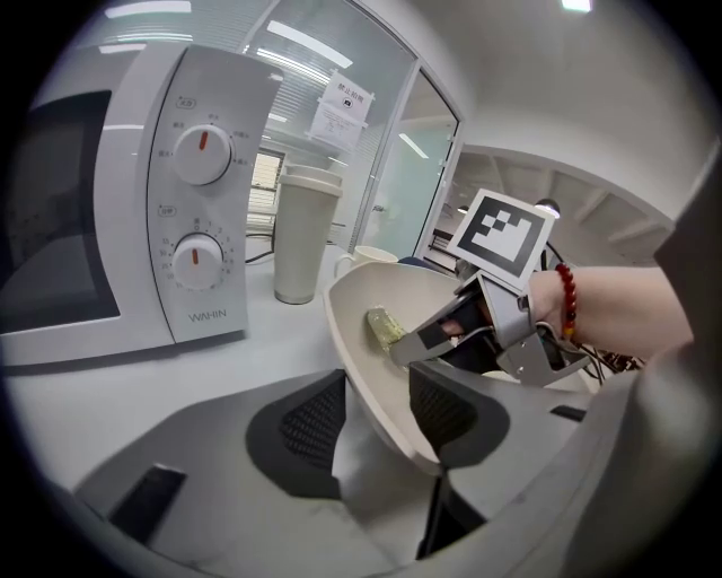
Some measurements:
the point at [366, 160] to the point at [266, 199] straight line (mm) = 747
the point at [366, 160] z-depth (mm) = 1093
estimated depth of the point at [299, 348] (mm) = 177
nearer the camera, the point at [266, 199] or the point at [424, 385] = point at [424, 385]
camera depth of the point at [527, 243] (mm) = 87
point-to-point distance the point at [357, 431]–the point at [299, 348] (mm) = 105
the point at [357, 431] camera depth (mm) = 114
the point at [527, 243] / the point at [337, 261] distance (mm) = 250
